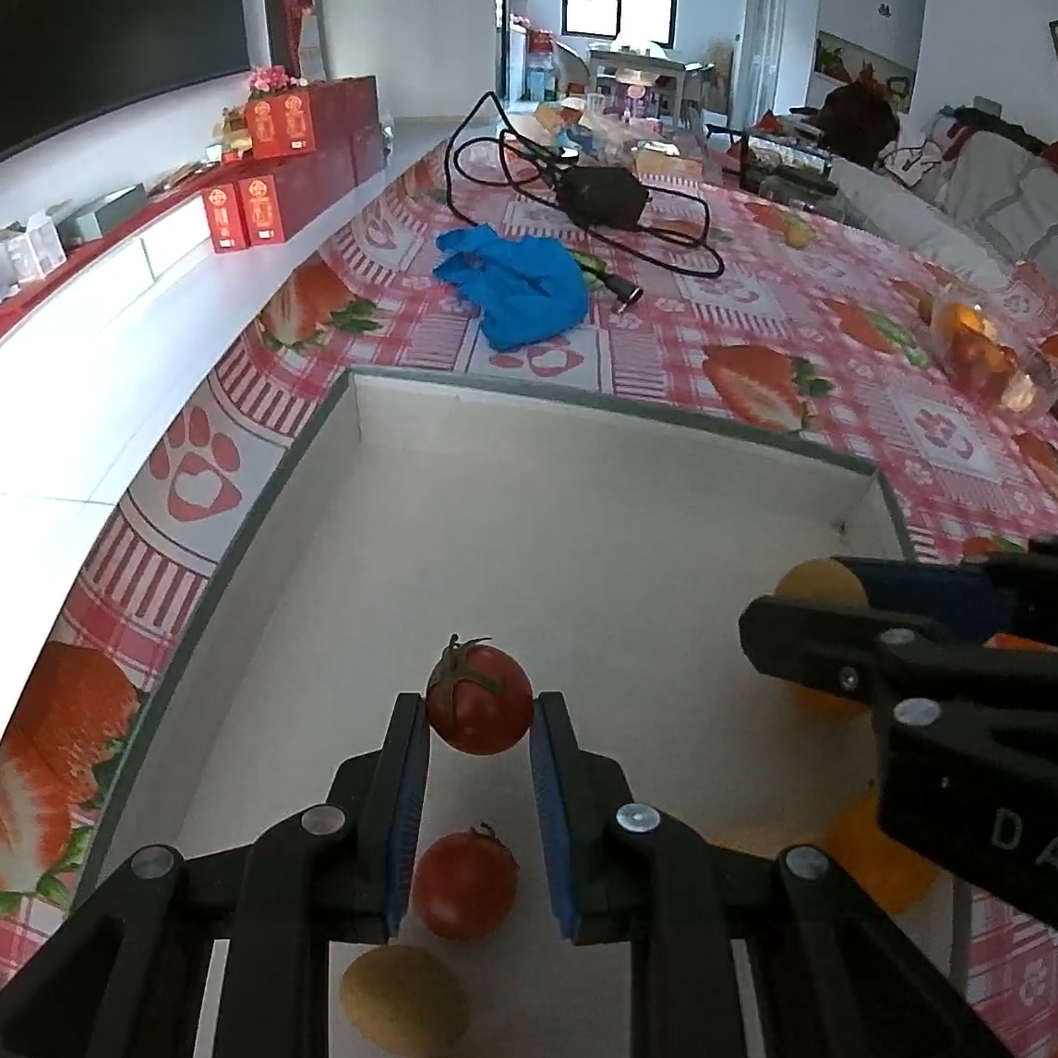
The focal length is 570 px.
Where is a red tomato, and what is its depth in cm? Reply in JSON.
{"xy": [480, 697], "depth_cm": 10.9}
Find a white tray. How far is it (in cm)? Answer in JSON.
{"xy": [675, 420], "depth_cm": 18.8}
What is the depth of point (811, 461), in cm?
18.0
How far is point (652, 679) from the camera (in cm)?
15.8
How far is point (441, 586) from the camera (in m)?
0.179
